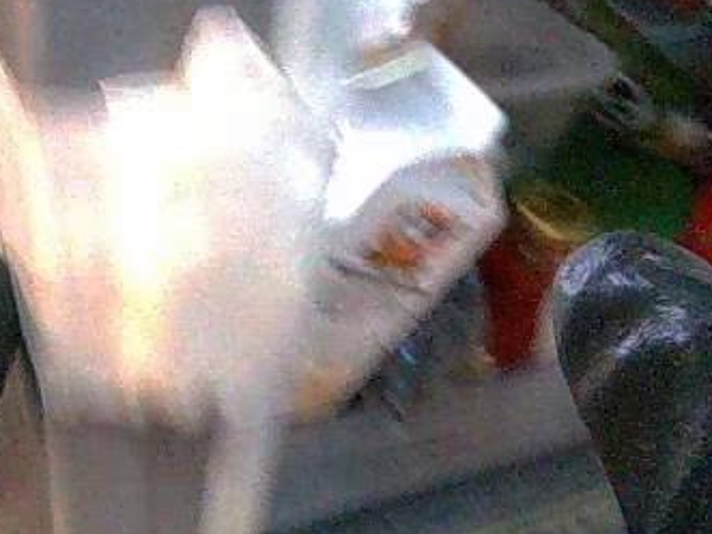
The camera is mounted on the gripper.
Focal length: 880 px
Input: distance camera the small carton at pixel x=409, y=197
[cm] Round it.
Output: 31 cm.
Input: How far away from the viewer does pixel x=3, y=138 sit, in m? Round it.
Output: Around 0.08 m.
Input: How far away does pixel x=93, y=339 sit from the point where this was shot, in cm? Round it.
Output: I'd estimate 8 cm.
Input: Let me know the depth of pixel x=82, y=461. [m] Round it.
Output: Roughly 0.10 m.
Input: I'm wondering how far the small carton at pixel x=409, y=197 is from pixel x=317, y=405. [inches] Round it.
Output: About 4 in apart.
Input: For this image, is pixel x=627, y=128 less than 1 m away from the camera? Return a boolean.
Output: True
